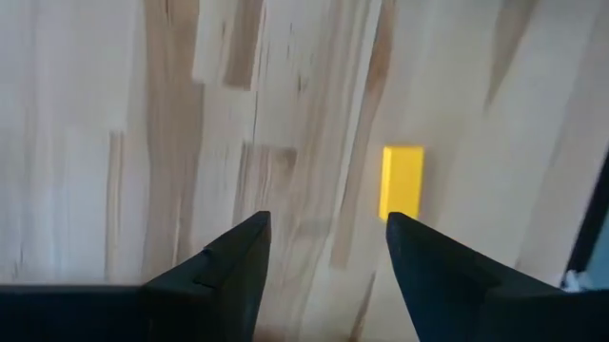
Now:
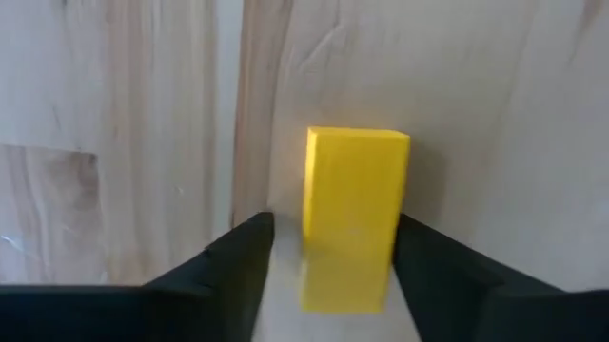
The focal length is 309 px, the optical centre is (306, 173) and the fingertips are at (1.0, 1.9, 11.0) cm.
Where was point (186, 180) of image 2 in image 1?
[330, 167]
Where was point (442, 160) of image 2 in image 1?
[436, 160]
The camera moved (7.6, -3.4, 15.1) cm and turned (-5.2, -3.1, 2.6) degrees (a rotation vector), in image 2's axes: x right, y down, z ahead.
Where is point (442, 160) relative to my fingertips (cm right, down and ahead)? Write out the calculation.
In image 1: (436, 160)
Lens distortion: small
Corrected for the turn = (436, 160) rotated by (5.2, 3.1, -2.6) degrees = (456, 125)
Shift in y = 125 - 160 = -35 px
Pixels from centre = 125 - 173 = -48 px
Depth = (focal length * move down - pixels from centre * move ahead) / shift = (309 * (-3.4) - (-48) * 15.1) / (-35) = (-1050.6 - (-724.8)) / (-35) = -325.8 / (-35) = 9.3 cm
Right of the camera = (x - centre x) * depth / focal length = (442 - 306) * 9.3 / 309 = 4.1 cm
Down from the camera = (y - centre y) * depth / focal length = (160 - 173) * 9.3 / 309 = -0.4 cm
From the fingertips = (right, down, depth) - fingertips = (4.1, -0.4, 9.3) - (1.0, 1.9, 11.0) = (3.1, -2.3, -1.7) cm
If I closed now, would that point be between the fingertips? no
